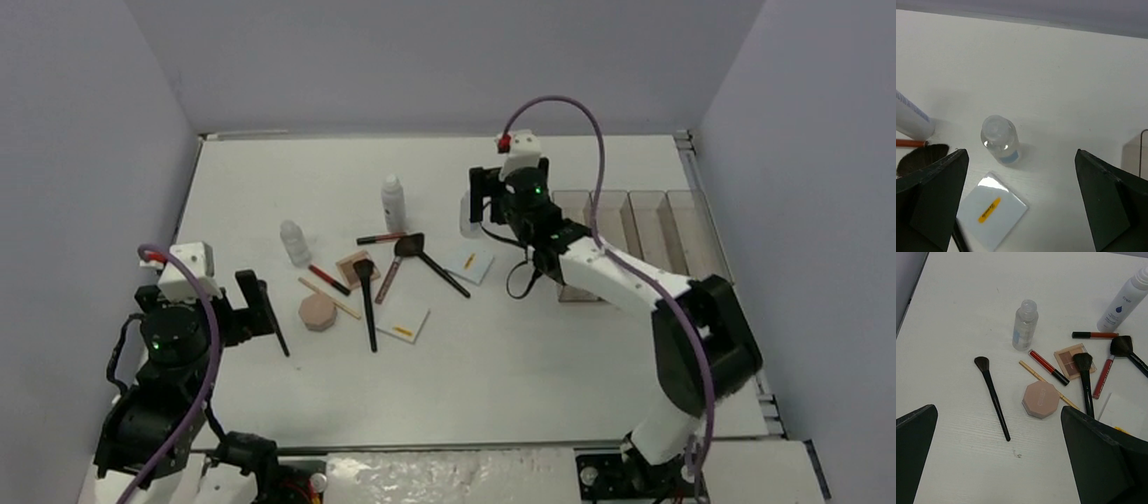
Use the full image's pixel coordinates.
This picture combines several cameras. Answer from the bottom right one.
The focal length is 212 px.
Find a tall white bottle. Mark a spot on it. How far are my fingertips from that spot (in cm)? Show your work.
Where the fingertips would meet: pixel (999, 409), depth ≈ 14.9 cm
Tall white bottle: pixel (1125, 299), depth ≈ 37.9 cm
Ahead = object depth - fingertip depth = 37.9 - 14.9 = 23.0 cm
Right of the fingertips ≈ 22.1 cm
Down from the fingertips ≈ -17.2 cm
Total distance = sqrt(ahead^2 + right^2 + down^2) = sqrt(23.0^2 + 22.1^2 + (-17.2)^2) = 36.2 cm
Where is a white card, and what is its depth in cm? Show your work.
Position in the image: (1122, 414)
Opposite edges: (1103, 405), (1142, 424)
Apparent size = sqrt((1142 - 1103)^2 + (424 - 405)^2) = 43 px
Physical size ≈ 7.9 cm
Depth = focal length * physical size / apparent size = 212 * 7.9 / 43 = 38.9 cm
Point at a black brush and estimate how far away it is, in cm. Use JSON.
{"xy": [993, 398], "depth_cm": 39.8}
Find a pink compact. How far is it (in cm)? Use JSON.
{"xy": [1041, 399], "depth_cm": 38.0}
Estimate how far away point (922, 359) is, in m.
0.430
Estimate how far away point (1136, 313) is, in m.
0.495
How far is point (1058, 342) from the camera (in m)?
0.457
